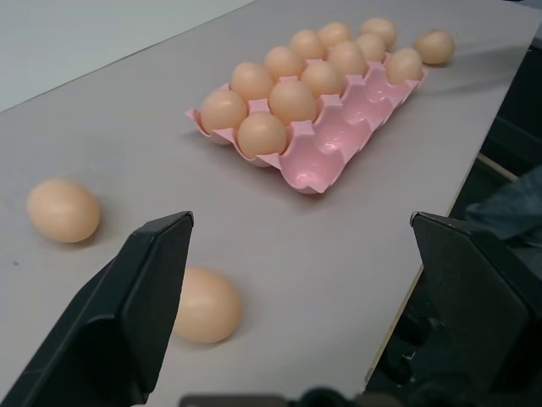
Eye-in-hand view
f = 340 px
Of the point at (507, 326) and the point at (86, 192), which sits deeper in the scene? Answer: point at (86, 192)
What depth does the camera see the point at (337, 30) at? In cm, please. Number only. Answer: 35.9
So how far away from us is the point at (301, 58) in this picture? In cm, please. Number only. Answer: 32.0
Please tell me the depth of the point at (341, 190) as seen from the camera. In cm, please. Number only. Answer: 26.9
